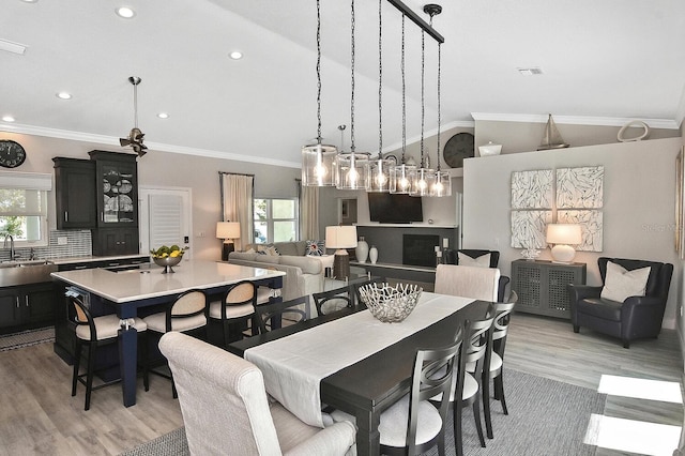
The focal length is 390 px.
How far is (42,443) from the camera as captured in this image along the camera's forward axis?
265cm

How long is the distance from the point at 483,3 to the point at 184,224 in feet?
20.4

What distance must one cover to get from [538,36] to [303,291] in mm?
3955

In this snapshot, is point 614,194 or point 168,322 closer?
point 168,322

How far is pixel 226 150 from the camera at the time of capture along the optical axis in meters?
7.84

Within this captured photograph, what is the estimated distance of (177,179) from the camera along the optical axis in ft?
23.8

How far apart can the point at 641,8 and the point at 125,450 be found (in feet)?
14.9

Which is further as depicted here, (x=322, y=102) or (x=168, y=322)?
(x=322, y=102)

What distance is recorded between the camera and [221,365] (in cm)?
136

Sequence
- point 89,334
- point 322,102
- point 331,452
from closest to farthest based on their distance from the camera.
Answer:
point 331,452 → point 89,334 → point 322,102

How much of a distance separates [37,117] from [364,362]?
5.92 m

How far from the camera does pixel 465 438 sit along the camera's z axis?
8.82 ft

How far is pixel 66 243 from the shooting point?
6.02 metres

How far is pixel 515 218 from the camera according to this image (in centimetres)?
622

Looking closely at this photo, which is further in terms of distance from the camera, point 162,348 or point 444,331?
point 444,331

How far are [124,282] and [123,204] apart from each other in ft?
10.4

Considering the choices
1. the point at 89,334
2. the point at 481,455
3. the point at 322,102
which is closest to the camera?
the point at 481,455

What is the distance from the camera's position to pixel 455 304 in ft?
10.6

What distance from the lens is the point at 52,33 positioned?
3.89 metres

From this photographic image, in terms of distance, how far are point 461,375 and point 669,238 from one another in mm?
4547

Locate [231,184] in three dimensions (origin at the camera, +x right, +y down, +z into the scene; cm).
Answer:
(-225, -88, 798)

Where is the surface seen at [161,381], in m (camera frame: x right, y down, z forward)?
(-1.67, 1.42, 3.62)

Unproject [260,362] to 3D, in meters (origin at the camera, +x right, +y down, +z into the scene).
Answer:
(-0.42, 0.69, 2.01)
